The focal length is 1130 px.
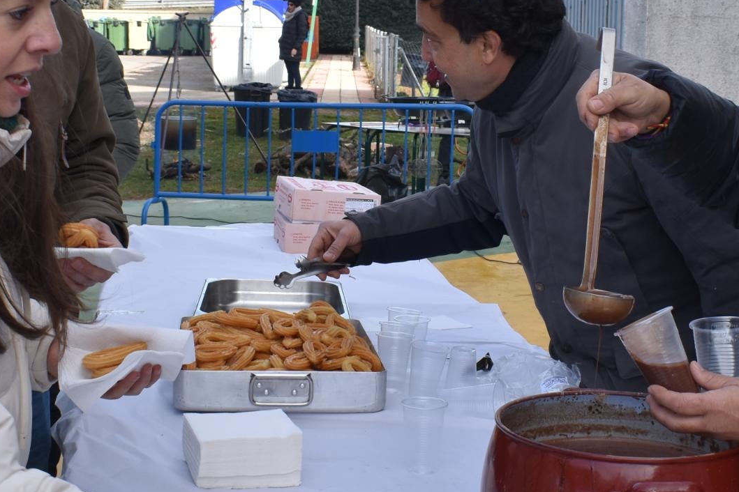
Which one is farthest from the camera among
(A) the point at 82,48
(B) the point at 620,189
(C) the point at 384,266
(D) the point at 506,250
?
(D) the point at 506,250

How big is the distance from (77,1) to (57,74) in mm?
663

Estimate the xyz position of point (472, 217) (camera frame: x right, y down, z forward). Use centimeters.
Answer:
(31, -9, 333)

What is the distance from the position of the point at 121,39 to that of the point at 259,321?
3660 centimetres

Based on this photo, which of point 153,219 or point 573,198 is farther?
point 153,219

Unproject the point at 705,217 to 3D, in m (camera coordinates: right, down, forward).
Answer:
(0.77, -0.07, 2.57)

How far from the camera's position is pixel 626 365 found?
2.56m

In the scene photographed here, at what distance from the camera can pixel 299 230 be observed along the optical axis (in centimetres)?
426

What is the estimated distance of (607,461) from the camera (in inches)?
56.4

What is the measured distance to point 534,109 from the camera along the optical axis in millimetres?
2852

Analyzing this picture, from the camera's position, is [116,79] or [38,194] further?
[116,79]

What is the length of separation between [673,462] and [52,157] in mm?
1434

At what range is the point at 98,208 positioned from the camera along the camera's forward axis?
10.7 feet

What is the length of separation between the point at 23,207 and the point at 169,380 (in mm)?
1096

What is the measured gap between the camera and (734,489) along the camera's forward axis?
4.86 ft

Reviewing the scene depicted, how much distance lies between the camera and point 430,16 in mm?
2956

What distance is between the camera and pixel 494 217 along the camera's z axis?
3.37 meters

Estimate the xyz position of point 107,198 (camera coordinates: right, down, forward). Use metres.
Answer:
(-0.77, -0.14, 3.33)

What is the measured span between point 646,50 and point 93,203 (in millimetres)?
6720

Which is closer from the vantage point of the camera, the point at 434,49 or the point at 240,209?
the point at 434,49

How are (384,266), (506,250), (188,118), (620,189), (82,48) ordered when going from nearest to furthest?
(620,189) → (82,48) → (384,266) → (506,250) → (188,118)

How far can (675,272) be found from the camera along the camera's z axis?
272 centimetres

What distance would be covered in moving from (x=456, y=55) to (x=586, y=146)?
42 cm
